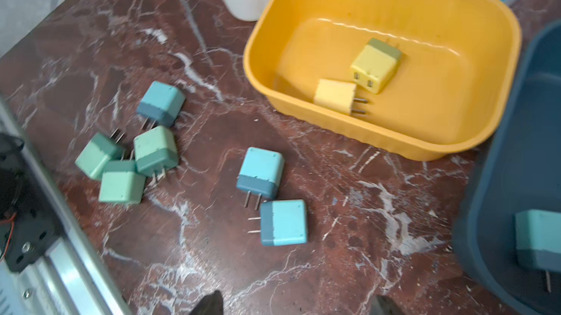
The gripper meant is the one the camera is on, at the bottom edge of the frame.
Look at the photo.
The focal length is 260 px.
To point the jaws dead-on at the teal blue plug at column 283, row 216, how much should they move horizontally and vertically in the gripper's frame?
1.2 cm left; 7.2 cm down.
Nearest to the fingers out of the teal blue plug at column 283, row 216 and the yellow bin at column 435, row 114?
The teal blue plug.
